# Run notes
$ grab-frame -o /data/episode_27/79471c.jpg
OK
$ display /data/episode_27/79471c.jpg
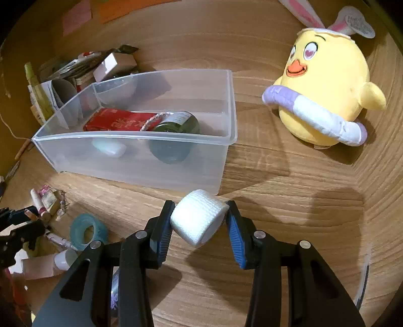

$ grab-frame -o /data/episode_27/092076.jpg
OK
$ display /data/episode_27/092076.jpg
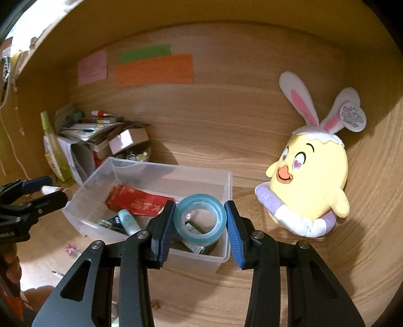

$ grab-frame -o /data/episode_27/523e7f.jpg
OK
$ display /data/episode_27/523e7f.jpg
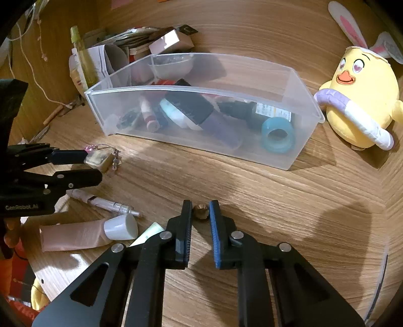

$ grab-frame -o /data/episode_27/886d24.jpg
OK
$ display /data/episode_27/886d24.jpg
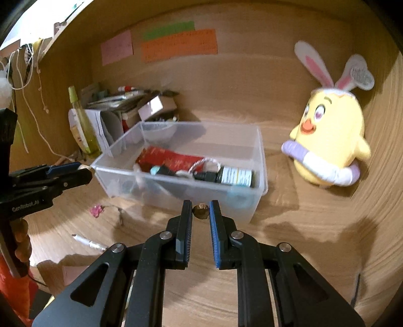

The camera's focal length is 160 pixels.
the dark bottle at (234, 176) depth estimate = 220 mm.
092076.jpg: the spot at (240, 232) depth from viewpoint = 77 mm.
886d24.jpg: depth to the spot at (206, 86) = 337 mm.
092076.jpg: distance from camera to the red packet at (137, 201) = 283 mm.
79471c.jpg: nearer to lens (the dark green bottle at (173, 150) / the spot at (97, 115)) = The dark green bottle at (173, 150).
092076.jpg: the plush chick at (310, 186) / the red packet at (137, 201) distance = 298 mm.
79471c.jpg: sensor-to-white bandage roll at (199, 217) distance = 90 mm.
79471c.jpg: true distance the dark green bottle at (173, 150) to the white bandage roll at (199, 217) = 47 mm.
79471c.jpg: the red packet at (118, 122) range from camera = 218 mm.
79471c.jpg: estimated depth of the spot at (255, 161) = 175 mm.
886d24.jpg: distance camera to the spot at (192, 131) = 306 mm.
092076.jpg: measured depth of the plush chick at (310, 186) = 175 mm.
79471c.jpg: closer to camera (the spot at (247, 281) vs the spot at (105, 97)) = The spot at (247, 281).
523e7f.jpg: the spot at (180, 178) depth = 153 mm.
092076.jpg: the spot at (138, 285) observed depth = 41 mm.
